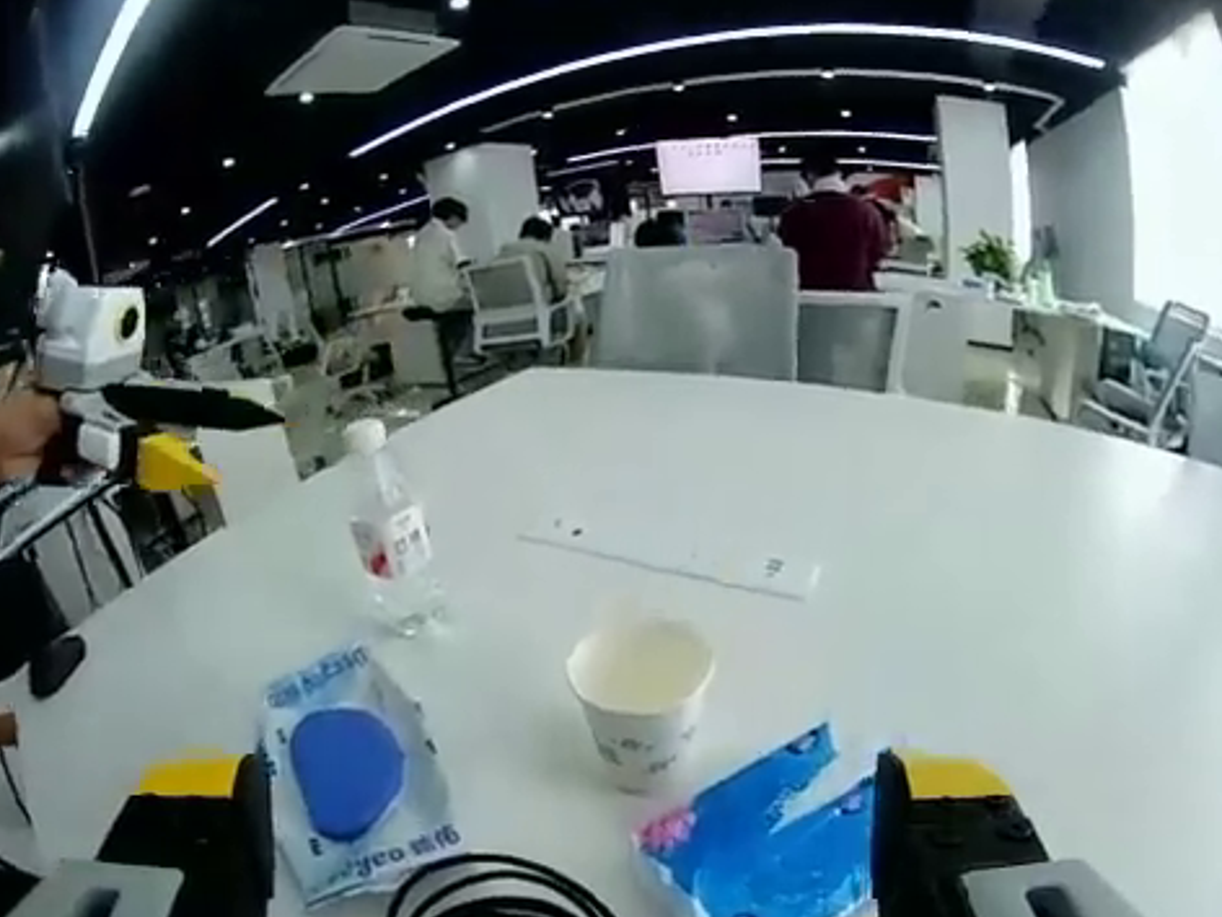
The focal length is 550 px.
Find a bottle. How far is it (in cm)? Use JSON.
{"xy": [389, 524], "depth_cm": 40.1}
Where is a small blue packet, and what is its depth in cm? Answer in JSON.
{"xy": [762, 869], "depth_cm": 20.6}
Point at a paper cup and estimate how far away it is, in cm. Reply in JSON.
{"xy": [643, 672], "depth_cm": 27.8}
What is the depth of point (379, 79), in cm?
260.5
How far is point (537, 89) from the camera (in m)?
4.080
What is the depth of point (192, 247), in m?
4.827
